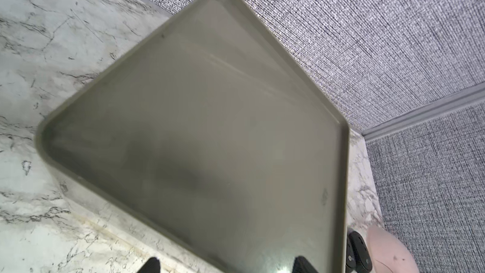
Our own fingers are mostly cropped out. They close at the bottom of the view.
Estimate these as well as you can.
### Determine the axial distance between the fingertips and the smooth grey lid at column 204, row 131. Round it.
5 cm

### How much lateral travel brings the tool tip in line with the smooth grey lid at column 204, row 131? Round it.
1 cm left

### In this camera frame, is the smooth grey lid at column 204, row 131 above or below where the gripper is pointing, i.e. should it move up or down?
Up

